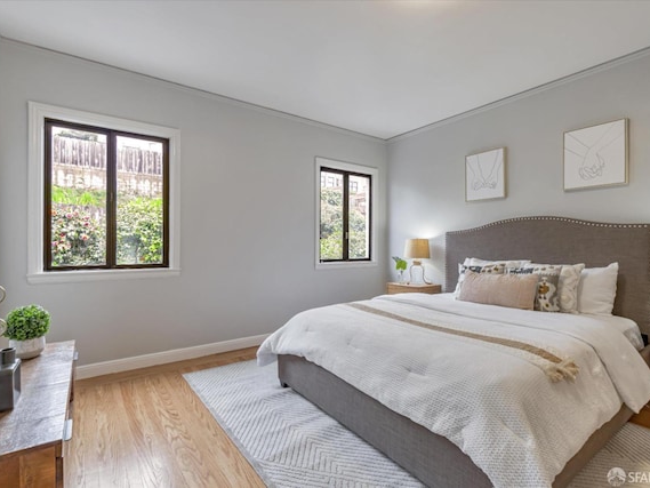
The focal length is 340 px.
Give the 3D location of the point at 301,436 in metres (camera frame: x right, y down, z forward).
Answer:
(-0.14, 1.14, 2.04)

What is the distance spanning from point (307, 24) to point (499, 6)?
1.25m

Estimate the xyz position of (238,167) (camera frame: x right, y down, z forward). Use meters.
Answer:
(-0.93, -0.82, 3.66)

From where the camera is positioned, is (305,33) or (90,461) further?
(305,33)

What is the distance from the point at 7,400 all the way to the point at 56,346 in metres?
0.92

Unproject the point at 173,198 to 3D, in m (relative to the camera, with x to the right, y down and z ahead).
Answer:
(-1.45, -0.44, 3.25)

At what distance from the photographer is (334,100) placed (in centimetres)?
363

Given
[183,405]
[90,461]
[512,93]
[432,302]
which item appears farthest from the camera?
[512,93]

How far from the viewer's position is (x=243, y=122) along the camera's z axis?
3702 mm

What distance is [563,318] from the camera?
7.82 ft

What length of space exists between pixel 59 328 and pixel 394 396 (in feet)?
8.87

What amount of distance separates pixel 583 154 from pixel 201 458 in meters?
3.74

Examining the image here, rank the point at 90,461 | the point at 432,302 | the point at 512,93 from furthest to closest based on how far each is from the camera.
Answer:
the point at 512,93, the point at 432,302, the point at 90,461

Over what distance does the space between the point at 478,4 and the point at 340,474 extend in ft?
9.40

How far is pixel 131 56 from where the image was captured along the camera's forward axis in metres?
2.78

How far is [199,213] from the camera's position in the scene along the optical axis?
3.40m

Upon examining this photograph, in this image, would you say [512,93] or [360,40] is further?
[512,93]

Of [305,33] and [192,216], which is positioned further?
[192,216]

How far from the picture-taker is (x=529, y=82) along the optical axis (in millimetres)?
3258

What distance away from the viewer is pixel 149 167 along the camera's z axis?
3226 mm

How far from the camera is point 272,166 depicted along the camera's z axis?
155 inches

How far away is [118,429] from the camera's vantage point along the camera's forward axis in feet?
6.95

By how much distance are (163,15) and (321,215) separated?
2.70m
